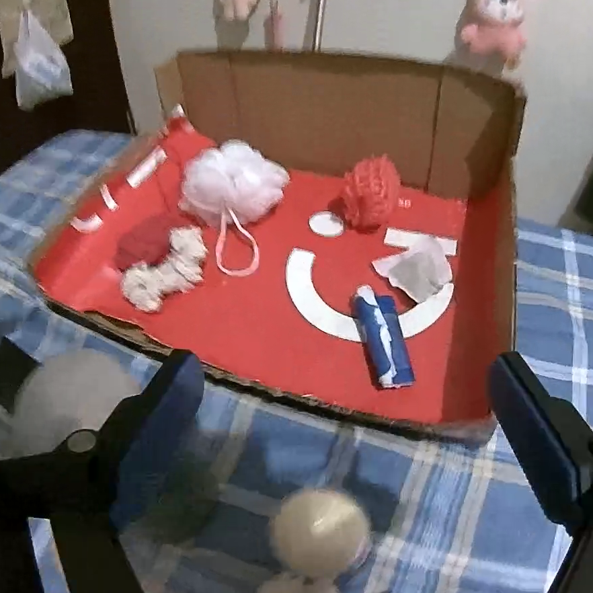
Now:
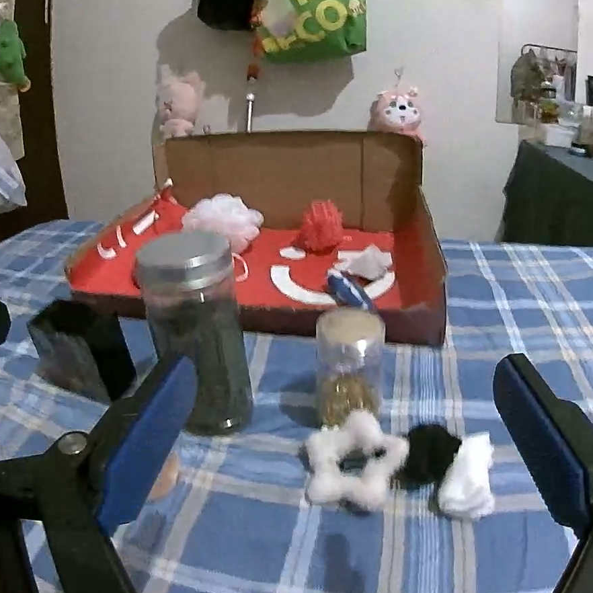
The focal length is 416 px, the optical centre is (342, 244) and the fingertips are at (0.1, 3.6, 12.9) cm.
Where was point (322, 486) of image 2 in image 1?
out of view
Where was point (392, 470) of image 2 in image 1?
out of view
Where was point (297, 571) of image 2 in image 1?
out of view
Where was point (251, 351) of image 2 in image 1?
[228, 421]
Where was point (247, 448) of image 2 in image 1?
[198, 563]
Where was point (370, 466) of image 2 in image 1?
out of view
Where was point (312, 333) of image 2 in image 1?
[308, 409]
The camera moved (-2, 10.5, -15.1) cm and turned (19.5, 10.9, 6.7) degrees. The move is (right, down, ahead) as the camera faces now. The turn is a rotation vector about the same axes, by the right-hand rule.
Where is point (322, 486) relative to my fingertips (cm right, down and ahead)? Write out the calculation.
Match in image 1: out of view, so can't triangulate
Depth ≈ 20.1 cm
Right of the camera ≈ -1.1 cm
Down from the camera ≈ 13.3 cm
Offset = (right, down, depth) - fingertips = (-1.1, 13.3, 20.1) - (0.1, 3.6, 12.9) = (-1.2, 9.7, 7.2) cm
Between the fingers? no
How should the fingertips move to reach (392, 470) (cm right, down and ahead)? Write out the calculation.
Match in image 1: out of view, so can't triangulate
Depth ≈ 20.1 cm
Right of the camera ≈ 2.7 cm
Down from the camera ≈ 12.3 cm
Offset = (right, down, depth) - fingertips = (2.7, 12.3, 20.1) - (0.1, 3.6, 12.9) = (2.6, 8.7, 7.2) cm
Between the fingers? no
